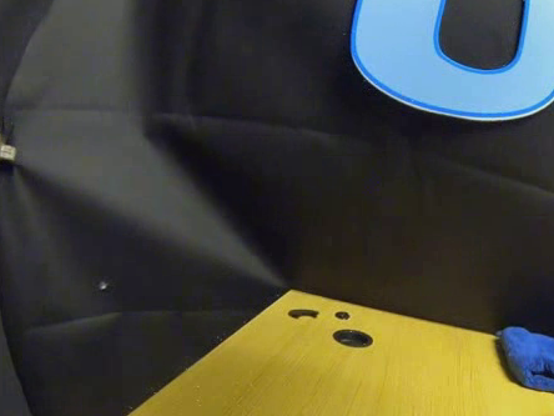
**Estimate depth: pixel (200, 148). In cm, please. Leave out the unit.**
61.0

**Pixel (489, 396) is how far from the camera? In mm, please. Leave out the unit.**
360

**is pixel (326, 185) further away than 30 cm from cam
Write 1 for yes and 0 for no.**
1

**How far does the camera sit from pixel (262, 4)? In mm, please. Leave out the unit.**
531

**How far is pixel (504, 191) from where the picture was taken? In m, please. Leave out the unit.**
0.472

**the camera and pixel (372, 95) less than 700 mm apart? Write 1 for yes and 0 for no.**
1

